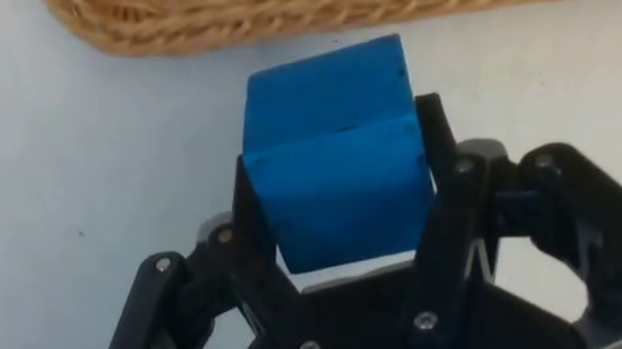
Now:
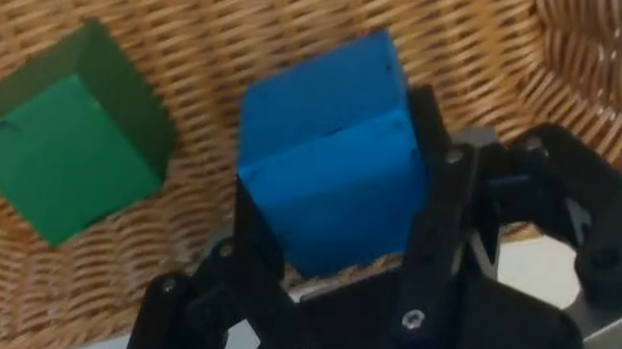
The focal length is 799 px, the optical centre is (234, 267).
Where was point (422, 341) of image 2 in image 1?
moved
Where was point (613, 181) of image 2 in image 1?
moved
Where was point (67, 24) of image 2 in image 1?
out of view
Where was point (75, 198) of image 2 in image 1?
out of view
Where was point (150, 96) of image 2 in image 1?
out of view
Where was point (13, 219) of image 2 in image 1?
out of view
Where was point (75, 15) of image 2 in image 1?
out of view
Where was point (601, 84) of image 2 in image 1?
out of view
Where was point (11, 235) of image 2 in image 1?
out of view
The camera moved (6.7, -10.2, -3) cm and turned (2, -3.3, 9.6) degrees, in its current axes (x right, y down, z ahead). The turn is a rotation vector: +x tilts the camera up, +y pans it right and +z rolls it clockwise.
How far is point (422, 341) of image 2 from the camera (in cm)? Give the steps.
Same point in image 1: it moved, so can't triangulate
Depth by eye ≈ 13.3 cm
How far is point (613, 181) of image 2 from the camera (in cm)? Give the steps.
Same point in image 1: it moved, so can't triangulate
Depth by eye ≈ 16.4 cm
